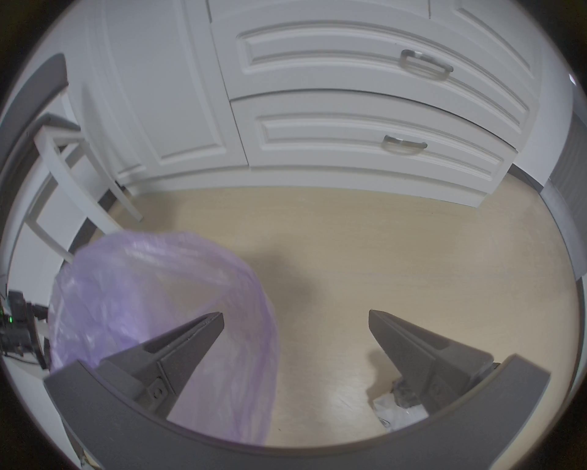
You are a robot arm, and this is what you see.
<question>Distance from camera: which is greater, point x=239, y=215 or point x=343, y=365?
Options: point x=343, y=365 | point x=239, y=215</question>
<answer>point x=239, y=215</answer>
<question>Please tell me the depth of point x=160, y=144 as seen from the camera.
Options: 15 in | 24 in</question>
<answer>15 in</answer>
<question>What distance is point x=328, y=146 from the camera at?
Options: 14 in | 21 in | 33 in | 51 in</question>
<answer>14 in</answer>
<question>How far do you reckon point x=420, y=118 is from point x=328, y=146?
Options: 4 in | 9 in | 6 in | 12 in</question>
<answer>9 in</answer>
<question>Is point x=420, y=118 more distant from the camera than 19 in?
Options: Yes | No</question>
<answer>No</answer>
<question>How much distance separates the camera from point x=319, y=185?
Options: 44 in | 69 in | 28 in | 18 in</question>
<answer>18 in</answer>
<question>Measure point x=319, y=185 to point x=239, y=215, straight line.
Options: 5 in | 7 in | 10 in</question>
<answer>10 in</answer>
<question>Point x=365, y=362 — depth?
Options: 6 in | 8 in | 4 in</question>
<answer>8 in</answer>
